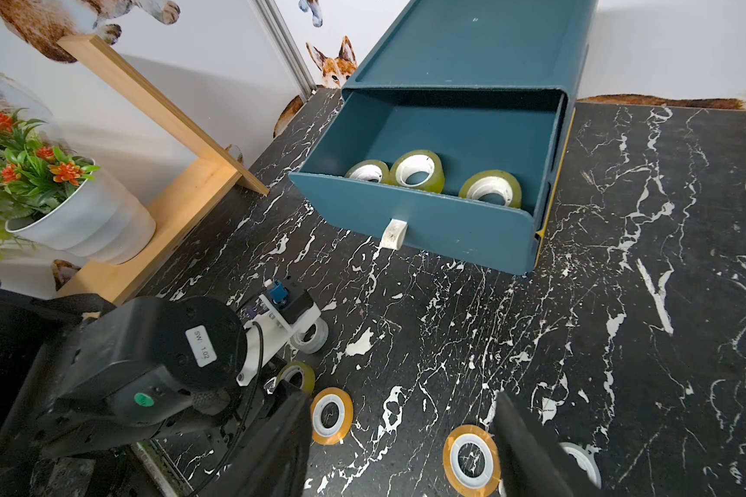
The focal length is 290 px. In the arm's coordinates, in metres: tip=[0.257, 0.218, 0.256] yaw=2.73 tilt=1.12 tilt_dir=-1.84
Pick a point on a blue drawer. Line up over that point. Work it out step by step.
Blue drawer: at (428, 229)
Where the gripper would land: (472, 450)
Error right in the picture ~ 0.000 m
Error up in the picture ~ 0.116 m
Picture right, in the arm's axes = (cos(yaw), sin(yaw)) = (cos(2.73), sin(2.73)) = (-0.916, 0.400)
Picture up, in the arm's axes = (-sin(yaw), cos(yaw)) = (-0.400, -0.916)
Move = error right * picture right + error up * picture up = 0.000 * (-0.916, 0.400) + 0.116 * (-0.400, -0.916) = (-0.046, -0.106) m
Target = tip + move = (0.257, 0.218) + (-0.046, -0.106) = (0.211, 0.112) m
Distance to move = sqrt((-0.046)**2 + (-0.106)**2) = 0.116 m
Already lined up (within 0.02 m)? 0.116 >= 0.02, so no
